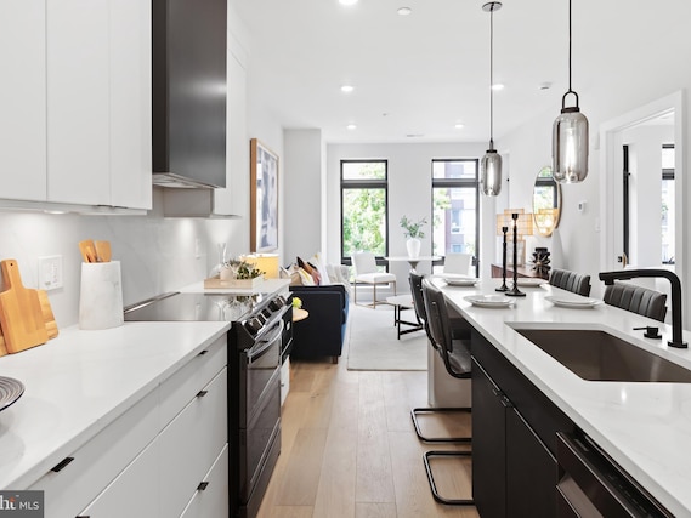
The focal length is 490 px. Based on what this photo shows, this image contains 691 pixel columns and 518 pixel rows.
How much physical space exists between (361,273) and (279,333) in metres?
5.65

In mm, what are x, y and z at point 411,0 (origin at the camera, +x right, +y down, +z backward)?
(419, -1653, -3138)

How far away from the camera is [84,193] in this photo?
4.73ft

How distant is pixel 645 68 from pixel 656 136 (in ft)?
3.68

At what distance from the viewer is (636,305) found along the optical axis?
257cm

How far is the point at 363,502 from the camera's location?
232cm

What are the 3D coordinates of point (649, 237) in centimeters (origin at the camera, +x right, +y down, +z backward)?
(302, -22, -486)

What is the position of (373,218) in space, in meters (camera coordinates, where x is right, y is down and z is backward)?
(0.51, -0.73, -8.92)

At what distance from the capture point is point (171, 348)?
1.53 metres

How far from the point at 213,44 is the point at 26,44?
4.59ft

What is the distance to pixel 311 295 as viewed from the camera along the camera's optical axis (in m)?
4.61

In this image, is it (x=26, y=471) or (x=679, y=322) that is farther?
(x=679, y=322)

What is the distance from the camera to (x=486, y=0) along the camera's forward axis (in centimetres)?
313

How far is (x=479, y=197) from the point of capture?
885 cm

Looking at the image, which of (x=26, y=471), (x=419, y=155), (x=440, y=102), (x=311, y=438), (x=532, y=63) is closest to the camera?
(x=26, y=471)

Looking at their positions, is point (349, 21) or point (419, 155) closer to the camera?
point (349, 21)

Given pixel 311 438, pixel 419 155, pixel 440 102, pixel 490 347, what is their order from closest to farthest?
1. pixel 490 347
2. pixel 311 438
3. pixel 440 102
4. pixel 419 155

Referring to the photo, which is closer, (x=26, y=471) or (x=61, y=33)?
(x=26, y=471)

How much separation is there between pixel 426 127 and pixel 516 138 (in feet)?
4.47

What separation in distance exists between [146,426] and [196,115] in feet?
4.85

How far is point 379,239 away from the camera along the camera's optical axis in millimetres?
8926

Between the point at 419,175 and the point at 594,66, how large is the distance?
175 inches

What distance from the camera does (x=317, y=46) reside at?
3.95 meters
